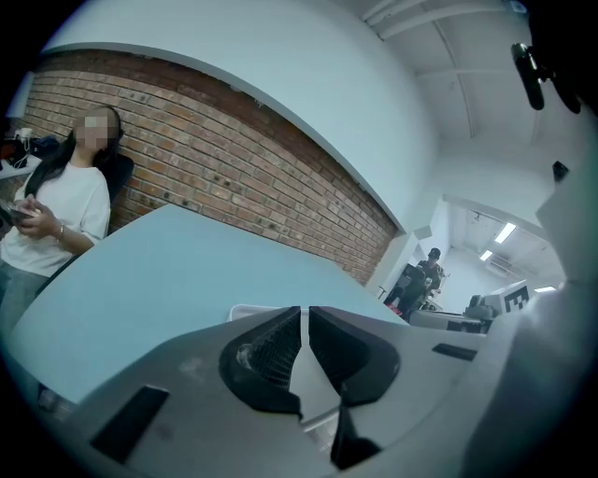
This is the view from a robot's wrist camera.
Operator: Looking at this photo, what's the depth of the point at (420, 181) (mm)? No need to be exact.
Robot: Around 1355 mm.
Operator: whats closer to the camera the point at (259, 230) or the point at (220, 149)
Robot: The point at (220, 149), I think.
Operator: What's the 3D distance the point at (254, 310) to the point at (331, 276) (mm)? No need to be exact.
Robot: Straight line: 589 mm.
Operator: i need the depth for the point at (254, 310)
Use mm. No need to be exact.
Robot: The camera is 263 mm from the point at (254, 310).
Operator: Of the point at (369, 257) and the point at (331, 276), which is a longer way from the camera?
Robot: The point at (369, 257) is the farther one.
Operator: Can you tell if the point at (237, 127) is more than 1000 mm away from the camera? Yes or no?
Robot: No
Operator: What's the straight distance from the point at (369, 257) over to the point at (420, 181) (mm)? No need to be exact.
Robot: They're about 1152 mm apart.
